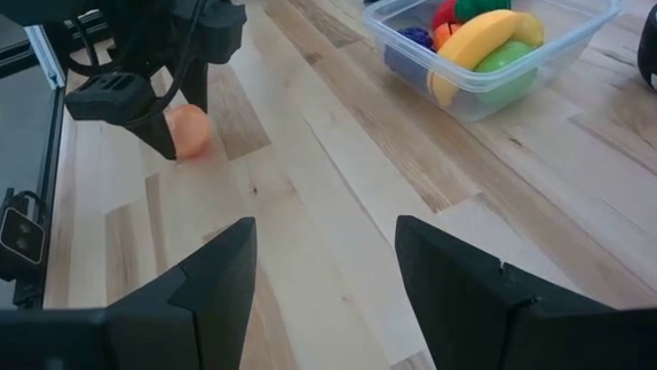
The camera sees the yellow banana seen at (480, 40) at a depth of thirteen inches.
Seen from the hand camera, aiming at the yellow banana seen at (480, 40) calls for a shift up.
From the hand's current position, the yellow banana seen at (480, 40) is to the right.
